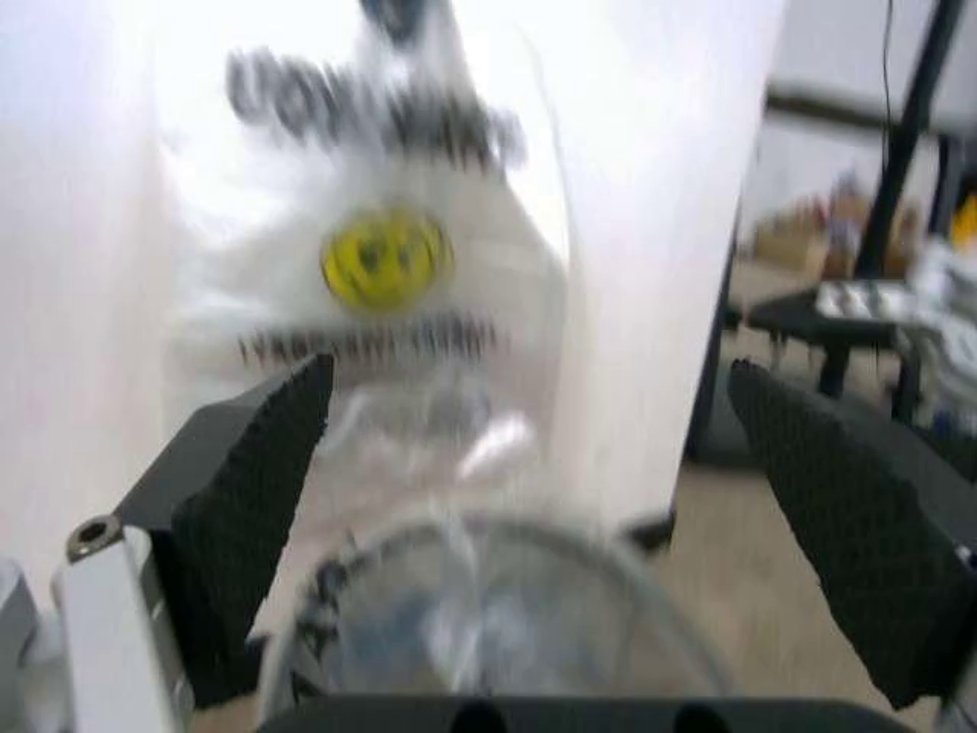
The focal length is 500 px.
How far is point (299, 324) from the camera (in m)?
0.386
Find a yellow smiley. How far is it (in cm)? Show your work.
Position in the image: (388, 255)
Edge pixels: (338, 297), (432, 222)
Size in the image = sqrt((432 - 338)^2 + (297 - 222)^2) = 120 px
Actual size ≈ 9.7 cm
Depth = focal length * actual size / size in the image = 500 * 9.7 / 120 = 40.4 cm
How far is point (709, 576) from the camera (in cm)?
79.4
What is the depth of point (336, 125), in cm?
37.2
